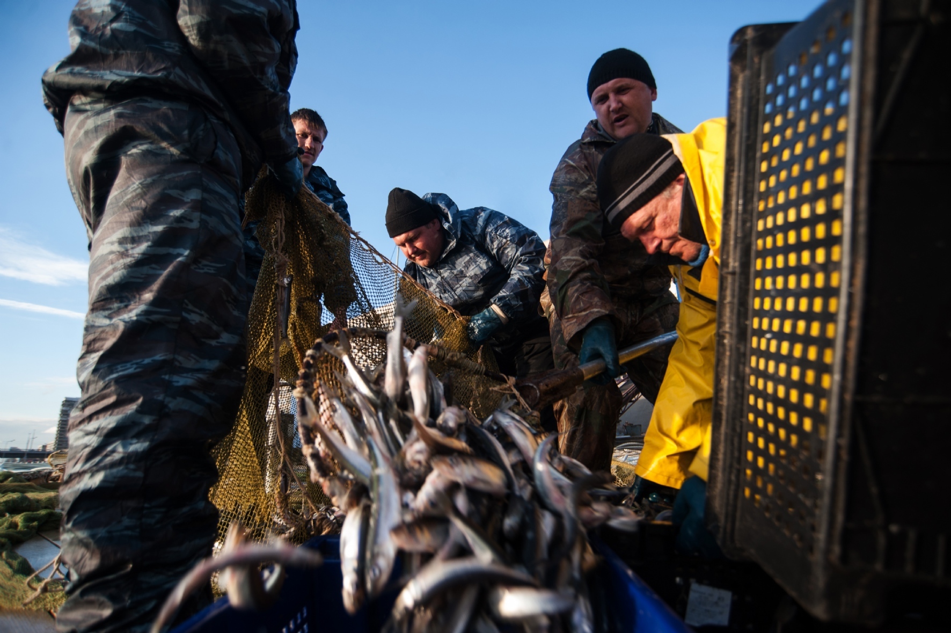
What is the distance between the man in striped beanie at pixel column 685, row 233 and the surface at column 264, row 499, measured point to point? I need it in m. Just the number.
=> 1.590
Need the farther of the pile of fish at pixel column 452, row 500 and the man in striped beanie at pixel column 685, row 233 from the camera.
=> man in striped beanie
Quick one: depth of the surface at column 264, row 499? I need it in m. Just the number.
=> 2.105
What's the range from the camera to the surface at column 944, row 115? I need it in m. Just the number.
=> 0.742
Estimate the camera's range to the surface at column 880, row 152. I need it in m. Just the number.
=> 0.754
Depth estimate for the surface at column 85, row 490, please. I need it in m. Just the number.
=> 1.350
